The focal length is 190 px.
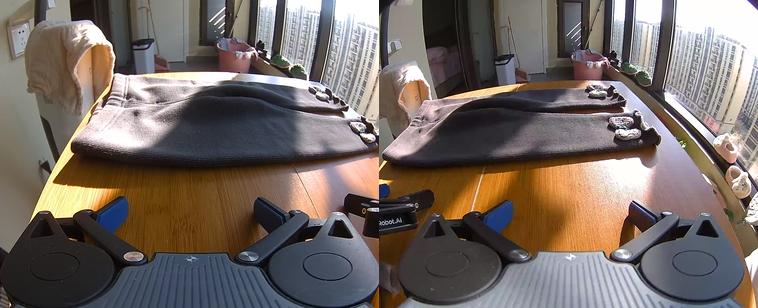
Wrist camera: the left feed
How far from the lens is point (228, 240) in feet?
0.453

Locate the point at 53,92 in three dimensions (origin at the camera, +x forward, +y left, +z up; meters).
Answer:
(0.300, 0.265, 0.118)

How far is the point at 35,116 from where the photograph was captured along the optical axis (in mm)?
459

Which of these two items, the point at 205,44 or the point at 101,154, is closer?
the point at 101,154

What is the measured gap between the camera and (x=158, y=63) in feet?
6.959

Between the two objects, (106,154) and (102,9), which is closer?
(106,154)

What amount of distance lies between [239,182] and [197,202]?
46 mm

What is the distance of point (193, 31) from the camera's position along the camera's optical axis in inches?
87.08

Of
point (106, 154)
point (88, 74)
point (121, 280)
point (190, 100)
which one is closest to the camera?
point (121, 280)

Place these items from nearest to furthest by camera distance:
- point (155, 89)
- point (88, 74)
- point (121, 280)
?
point (121, 280)
point (155, 89)
point (88, 74)

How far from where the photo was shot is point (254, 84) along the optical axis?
0.347 meters

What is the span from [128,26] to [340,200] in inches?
104.95

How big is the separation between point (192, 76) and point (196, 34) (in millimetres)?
2324

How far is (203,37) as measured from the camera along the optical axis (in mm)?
2284

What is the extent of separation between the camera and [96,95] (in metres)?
0.401

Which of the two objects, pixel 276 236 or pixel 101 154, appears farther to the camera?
pixel 101 154

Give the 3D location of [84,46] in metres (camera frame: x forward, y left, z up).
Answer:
(0.256, 0.175, 0.179)

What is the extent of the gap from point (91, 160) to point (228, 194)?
0.153 m

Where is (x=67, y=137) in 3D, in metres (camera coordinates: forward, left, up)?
(0.390, 0.283, 0.038)

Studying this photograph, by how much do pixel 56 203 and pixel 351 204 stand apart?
283mm

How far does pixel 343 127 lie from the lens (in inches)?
10.01

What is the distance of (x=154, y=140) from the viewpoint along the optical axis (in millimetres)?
220

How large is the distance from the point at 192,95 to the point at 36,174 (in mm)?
540
